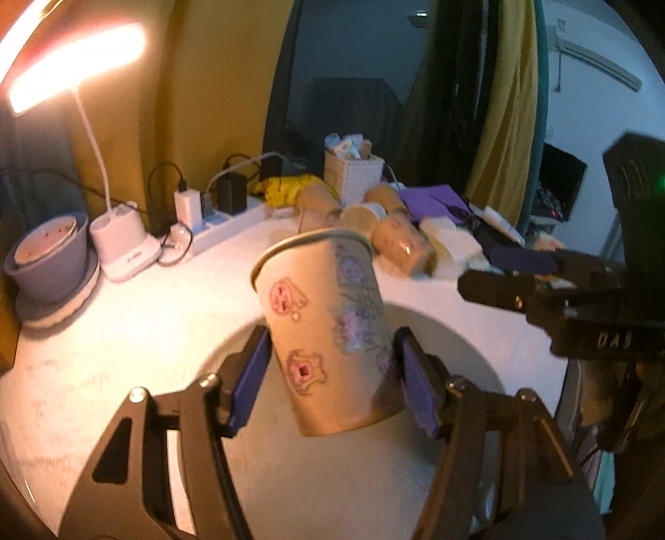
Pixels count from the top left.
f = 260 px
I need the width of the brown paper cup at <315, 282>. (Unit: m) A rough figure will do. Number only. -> 0.05
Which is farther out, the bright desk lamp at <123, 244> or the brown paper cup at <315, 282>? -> bright desk lamp
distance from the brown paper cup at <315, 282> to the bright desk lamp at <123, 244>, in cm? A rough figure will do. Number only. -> 36
